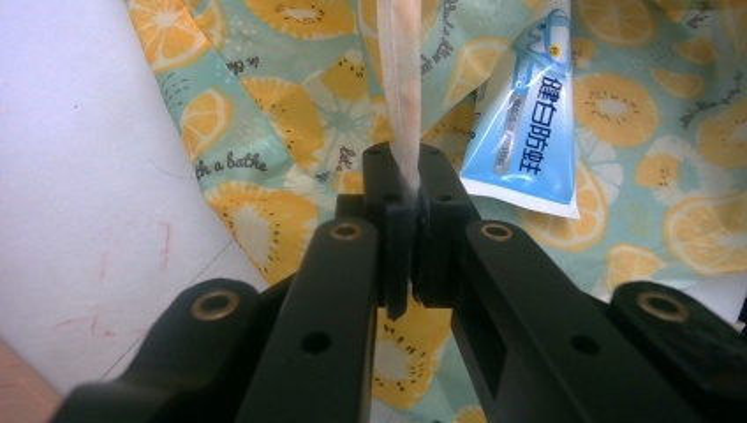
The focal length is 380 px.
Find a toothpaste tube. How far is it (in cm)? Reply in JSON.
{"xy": [520, 159], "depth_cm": 16.5}
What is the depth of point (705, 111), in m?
0.200
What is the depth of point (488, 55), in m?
0.158
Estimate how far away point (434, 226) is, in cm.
8.7
